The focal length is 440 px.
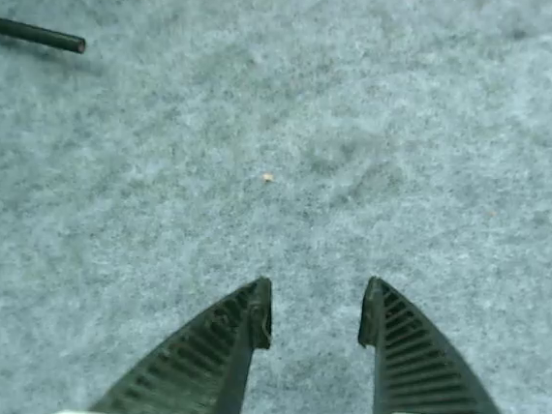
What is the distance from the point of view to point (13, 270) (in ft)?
0.488

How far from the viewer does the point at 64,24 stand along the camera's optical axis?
158mm

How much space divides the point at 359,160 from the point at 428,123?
26mm

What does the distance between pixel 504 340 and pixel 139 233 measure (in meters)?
0.122

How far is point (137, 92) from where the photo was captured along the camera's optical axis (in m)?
0.153

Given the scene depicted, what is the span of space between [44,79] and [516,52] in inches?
6.39

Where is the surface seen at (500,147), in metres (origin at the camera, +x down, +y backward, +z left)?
(-0.020, -0.141, -0.074)

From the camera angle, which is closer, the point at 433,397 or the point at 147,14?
the point at 433,397

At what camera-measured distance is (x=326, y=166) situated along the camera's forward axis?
0.473ft

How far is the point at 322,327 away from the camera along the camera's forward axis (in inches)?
5.48

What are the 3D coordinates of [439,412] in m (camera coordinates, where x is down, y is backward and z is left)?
(0.037, -0.076, -0.029)

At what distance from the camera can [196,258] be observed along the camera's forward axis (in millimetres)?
145

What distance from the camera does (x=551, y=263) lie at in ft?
0.446

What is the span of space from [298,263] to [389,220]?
0.108 feet

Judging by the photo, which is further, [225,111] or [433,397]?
[225,111]

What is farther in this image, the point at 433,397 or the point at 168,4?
the point at 168,4

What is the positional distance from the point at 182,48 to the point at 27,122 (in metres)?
0.058

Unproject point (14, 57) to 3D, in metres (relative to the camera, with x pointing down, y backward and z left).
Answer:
(-0.052, -0.158, 0.091)

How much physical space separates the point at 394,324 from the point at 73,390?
0.345 ft

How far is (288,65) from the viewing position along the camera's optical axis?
0.495 ft

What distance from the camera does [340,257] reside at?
5.52 inches
